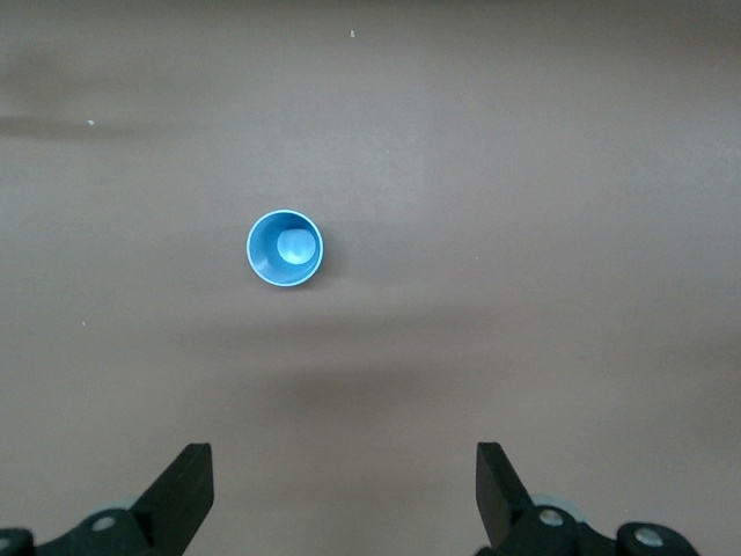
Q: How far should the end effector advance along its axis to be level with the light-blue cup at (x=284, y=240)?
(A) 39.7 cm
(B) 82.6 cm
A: A
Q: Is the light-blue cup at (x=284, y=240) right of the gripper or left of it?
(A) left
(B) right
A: A
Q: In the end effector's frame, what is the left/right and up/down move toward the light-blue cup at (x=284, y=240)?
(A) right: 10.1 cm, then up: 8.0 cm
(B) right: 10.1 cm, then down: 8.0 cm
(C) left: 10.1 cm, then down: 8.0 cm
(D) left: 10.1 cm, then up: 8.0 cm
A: D
